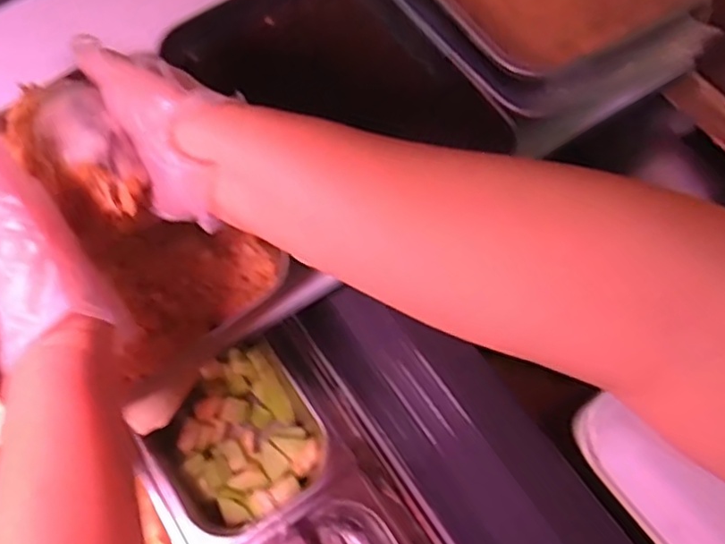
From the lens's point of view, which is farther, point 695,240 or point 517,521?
point 517,521

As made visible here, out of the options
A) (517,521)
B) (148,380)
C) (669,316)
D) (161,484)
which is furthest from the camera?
(161,484)

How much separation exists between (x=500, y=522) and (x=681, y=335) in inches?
10.58

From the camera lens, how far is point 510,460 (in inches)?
18.49

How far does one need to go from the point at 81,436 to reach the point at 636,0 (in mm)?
504

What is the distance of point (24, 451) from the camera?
277 millimetres

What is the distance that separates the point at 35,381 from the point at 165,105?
0.494 feet

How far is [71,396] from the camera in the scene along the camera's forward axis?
0.963ft

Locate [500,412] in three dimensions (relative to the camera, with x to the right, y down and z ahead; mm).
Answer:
(91, 96, 477)

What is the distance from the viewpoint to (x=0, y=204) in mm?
292

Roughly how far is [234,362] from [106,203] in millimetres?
358

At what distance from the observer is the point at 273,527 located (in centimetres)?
57.5

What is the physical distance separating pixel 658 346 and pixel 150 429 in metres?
0.32

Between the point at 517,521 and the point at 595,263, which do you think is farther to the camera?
the point at 517,521

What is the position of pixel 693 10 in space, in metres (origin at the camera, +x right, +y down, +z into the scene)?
(0.251, -0.203, 0.540)

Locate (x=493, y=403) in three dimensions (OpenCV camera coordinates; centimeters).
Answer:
(8.7, 9.0, 47.7)

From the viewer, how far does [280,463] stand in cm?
65.5

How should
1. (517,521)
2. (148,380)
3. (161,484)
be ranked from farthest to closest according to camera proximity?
(161,484)
(517,521)
(148,380)

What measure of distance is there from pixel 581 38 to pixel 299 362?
375 millimetres

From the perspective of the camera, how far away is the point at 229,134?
12.17 inches

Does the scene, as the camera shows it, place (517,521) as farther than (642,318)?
Yes

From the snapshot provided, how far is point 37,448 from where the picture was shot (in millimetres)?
277

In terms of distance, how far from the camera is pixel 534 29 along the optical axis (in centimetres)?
51.9
